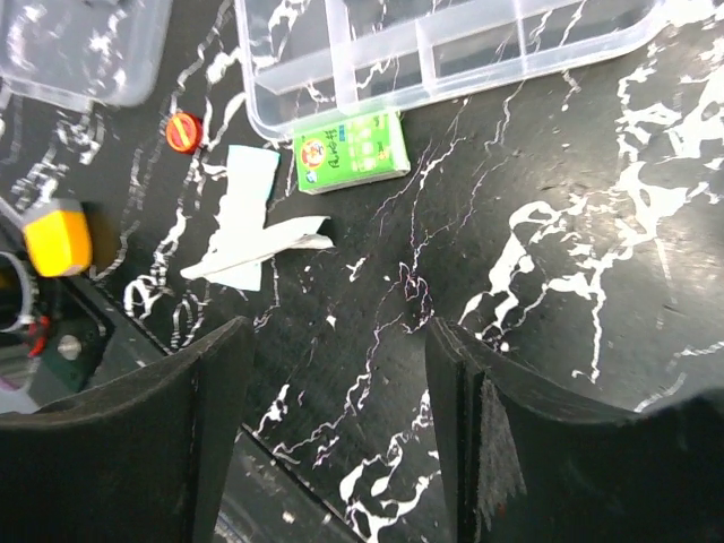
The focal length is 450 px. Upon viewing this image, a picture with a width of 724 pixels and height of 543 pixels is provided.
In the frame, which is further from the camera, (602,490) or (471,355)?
(471,355)

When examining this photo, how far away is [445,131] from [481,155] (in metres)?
0.02

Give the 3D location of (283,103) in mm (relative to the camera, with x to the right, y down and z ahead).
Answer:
(-48, -104, 267)

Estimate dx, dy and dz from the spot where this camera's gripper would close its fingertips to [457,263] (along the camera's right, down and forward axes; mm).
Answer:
(58, -23, 84)

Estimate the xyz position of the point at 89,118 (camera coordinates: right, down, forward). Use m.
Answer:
(-0.206, -0.119, 0.332)

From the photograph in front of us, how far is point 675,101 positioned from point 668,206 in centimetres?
4.6

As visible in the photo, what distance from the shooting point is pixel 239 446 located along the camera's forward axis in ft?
0.97

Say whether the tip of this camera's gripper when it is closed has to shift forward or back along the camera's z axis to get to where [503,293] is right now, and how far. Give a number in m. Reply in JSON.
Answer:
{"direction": "forward", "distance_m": 0.076}

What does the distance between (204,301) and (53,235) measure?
130 millimetres

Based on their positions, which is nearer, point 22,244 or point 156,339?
point 156,339

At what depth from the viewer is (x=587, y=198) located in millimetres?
208

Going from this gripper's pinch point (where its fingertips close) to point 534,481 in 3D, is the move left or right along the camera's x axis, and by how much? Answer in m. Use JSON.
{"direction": "right", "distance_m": 0.033}

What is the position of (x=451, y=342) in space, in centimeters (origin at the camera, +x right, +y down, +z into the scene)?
(2.3, 1.7, 11.7)

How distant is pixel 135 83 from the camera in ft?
1.01

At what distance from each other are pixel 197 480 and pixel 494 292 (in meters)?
0.17

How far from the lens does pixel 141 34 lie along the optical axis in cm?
30.6

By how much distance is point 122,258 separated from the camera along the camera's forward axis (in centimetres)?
32.6

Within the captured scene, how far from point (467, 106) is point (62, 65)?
314mm

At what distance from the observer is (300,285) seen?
10.62 inches

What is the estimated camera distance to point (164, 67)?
0.988ft

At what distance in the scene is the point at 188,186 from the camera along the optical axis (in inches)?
11.76

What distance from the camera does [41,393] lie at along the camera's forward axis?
1.214ft

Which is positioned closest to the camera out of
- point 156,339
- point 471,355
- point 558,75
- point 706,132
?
point 471,355

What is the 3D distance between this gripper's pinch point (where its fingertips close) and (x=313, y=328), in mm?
121

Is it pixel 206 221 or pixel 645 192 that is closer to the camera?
pixel 645 192

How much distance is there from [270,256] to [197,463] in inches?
6.37

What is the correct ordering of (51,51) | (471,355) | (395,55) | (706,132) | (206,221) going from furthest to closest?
1. (51,51)
2. (206,221)
3. (395,55)
4. (706,132)
5. (471,355)
